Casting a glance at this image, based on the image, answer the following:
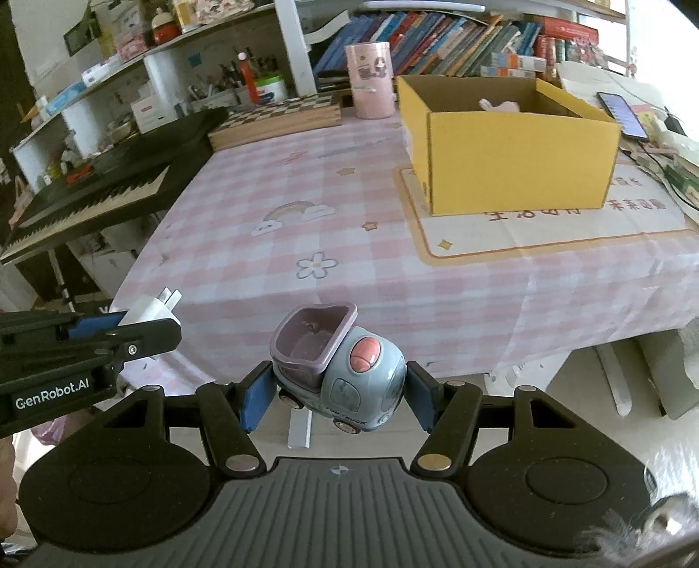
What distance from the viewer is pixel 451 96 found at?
1.341ft

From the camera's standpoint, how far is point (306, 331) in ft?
0.438

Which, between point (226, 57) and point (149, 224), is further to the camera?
point (149, 224)

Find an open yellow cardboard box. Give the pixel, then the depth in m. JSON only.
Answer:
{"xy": [515, 143], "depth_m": 0.263}

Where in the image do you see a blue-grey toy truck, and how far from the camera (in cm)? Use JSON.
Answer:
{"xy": [349, 375], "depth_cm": 11.0}

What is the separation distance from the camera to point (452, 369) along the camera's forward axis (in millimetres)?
388

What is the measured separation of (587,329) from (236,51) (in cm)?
113.0

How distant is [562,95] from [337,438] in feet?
3.254

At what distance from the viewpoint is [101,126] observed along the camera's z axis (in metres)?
0.865

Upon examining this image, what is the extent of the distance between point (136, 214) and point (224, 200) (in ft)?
0.866

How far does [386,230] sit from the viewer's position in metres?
0.336

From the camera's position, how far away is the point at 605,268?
0.256m

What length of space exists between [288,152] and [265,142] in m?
0.104

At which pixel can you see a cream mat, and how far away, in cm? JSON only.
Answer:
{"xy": [545, 222], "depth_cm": 30.3}

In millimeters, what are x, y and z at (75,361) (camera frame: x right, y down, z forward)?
(-93, 26, 86)

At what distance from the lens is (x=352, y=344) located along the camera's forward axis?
116 mm

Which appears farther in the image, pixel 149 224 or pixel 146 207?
pixel 149 224

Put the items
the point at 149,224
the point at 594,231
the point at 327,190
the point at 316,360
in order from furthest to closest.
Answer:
the point at 149,224 > the point at 327,190 > the point at 594,231 > the point at 316,360

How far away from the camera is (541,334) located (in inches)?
12.98

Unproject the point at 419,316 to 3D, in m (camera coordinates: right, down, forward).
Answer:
(0.080, 0.026, 0.310)
